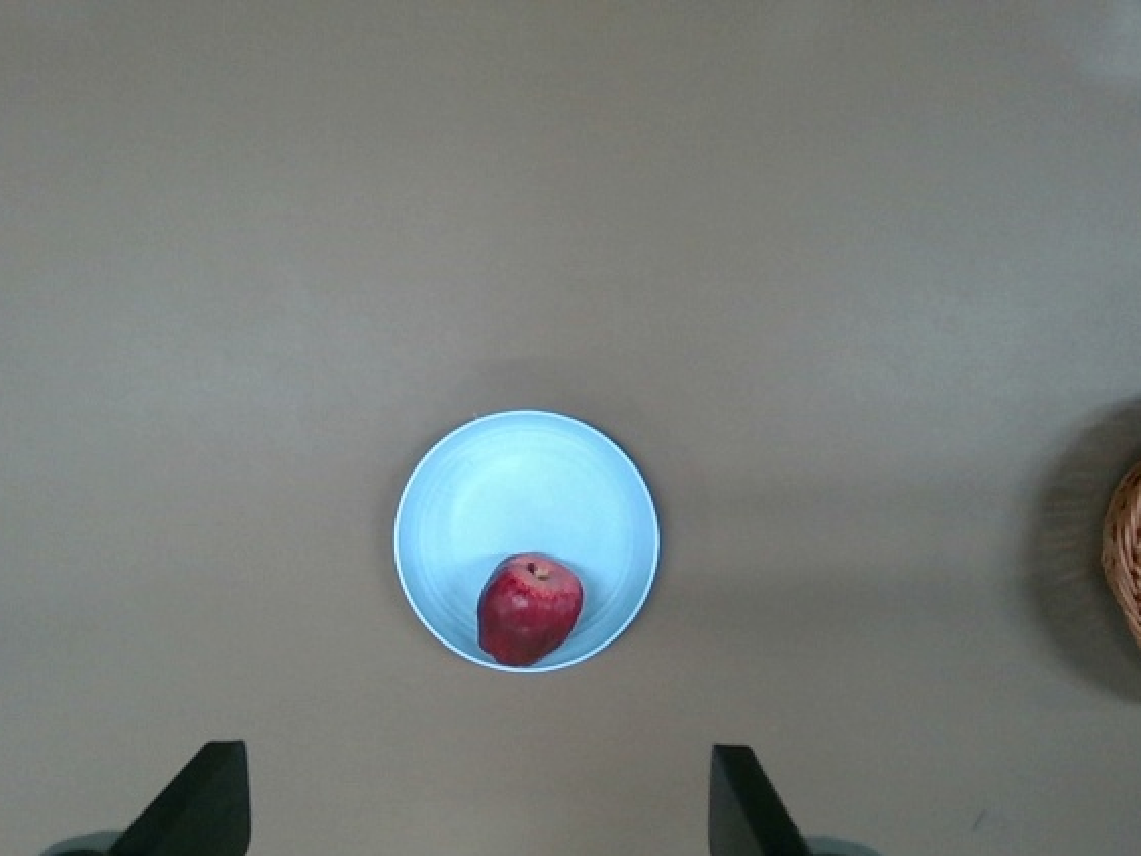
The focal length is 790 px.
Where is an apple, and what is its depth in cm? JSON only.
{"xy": [531, 606], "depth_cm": 55.9}
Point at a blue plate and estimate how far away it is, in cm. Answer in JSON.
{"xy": [522, 496], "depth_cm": 60.6}
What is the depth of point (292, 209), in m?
0.596
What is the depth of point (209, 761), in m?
0.138
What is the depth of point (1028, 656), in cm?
61.8
